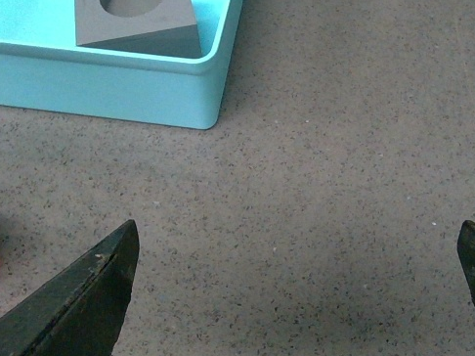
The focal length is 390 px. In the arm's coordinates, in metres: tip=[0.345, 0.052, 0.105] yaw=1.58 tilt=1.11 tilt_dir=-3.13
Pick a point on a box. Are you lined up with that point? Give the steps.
Box: at (14, 55)
Going straight down, the gripper lands at: (270, 337)
Gap right in the image ≈ -0.181 m
Gap up in the image ≈ 0.162 m
Image right, in the arm's axes = (cos(yaw), sin(yaw)) = (cos(1.58), sin(1.58)) = (-0.009, 1.000)
Image up, in the arm's axes = (-sin(yaw), cos(yaw)) = (-1.000, -0.009)
Move = gap right × image right + gap up × image up = -0.181 × (-0.009, 1.000) + 0.162 × (-1.000, -0.009) = (-0.160, -0.182) m
New position = tip + move = (0.345, 0.052) + (-0.160, -0.182) = (0.185, -0.130) m
Length of the move = √((-0.160)² + (-0.182)²) = 0.242 m
Lined up (within 0.02 m)? 0.242 ≥ 0.02, so no
